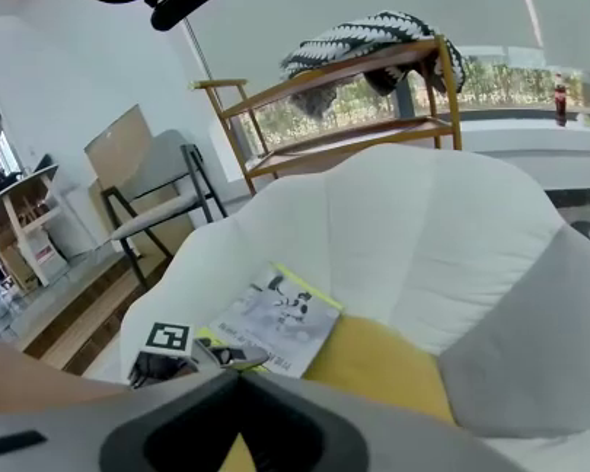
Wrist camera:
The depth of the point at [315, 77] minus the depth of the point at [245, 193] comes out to -629 mm.
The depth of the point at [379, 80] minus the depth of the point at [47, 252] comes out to -380 mm.
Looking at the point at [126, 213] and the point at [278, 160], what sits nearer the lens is the point at [278, 160].
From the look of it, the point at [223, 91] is 1144 mm from the camera.
